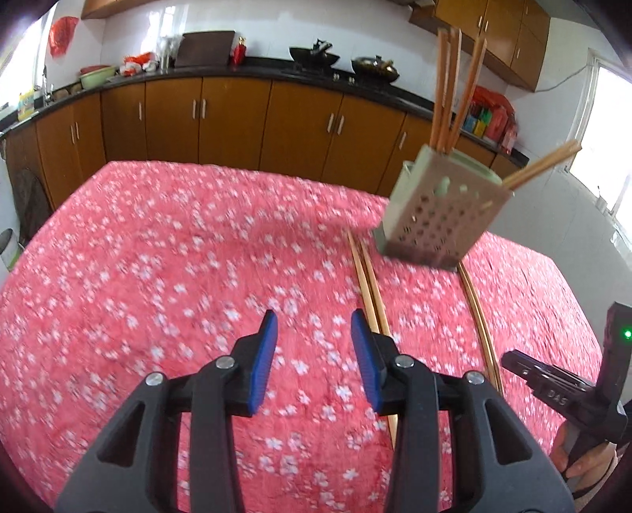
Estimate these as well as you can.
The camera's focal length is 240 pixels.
Determine the additional camera distance of the point at column 299, row 64 over the point at column 427, row 213. Roughly is fine.
=> 86 cm
Find the distance between the holder located at column 442, row 213 and the point at column 201, row 354. Roughly is fine.
=> 27 cm
How far does the camera sit from the point at column 369, row 201? Roughly is fine.
=> 38 cm
i need the depth for the point at column 245, row 265
Roughly is fine.
=> 23 cm
How far into the scene is the holder located at column 442, row 213, counting from the camera? Roughly is fine.
=> 24 cm
